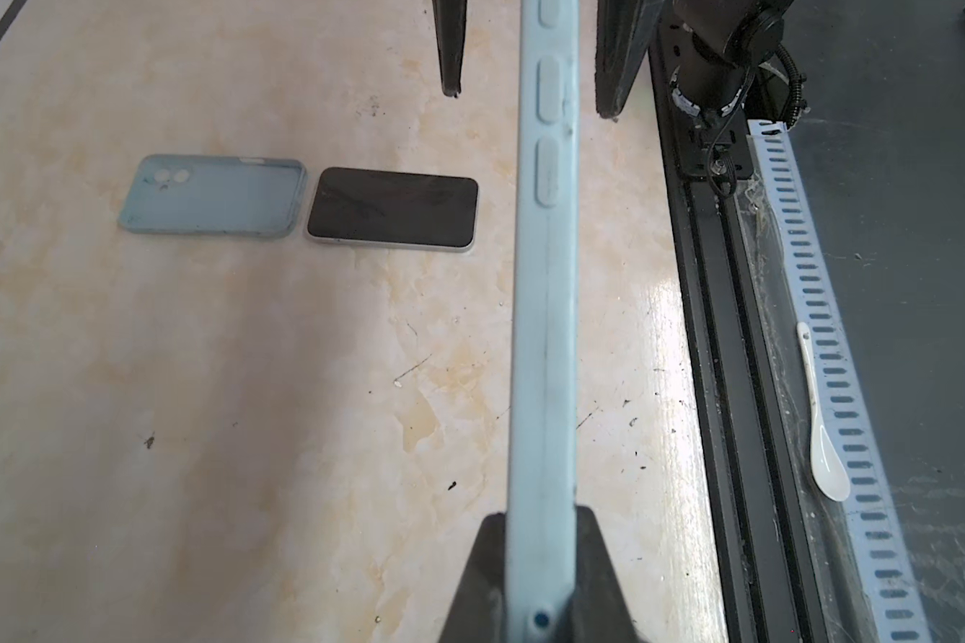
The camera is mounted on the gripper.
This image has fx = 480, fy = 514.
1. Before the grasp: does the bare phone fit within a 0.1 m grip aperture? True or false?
True.
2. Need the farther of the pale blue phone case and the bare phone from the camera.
bare phone
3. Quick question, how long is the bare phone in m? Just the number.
0.147
